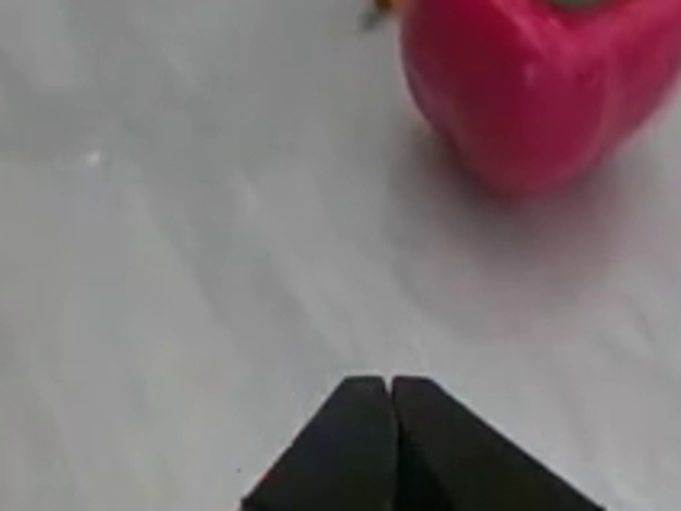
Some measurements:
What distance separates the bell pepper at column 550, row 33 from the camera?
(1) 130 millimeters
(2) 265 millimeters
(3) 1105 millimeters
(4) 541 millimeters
(2)
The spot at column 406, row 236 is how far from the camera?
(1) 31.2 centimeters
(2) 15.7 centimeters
(1)
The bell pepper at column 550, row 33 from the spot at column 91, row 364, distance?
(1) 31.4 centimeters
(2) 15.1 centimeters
(2)
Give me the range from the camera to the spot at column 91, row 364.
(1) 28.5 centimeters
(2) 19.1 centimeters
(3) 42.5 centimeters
(1)
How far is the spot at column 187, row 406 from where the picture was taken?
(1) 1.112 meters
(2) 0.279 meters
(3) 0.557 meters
(2)
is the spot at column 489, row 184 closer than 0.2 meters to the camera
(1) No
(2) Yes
(1)
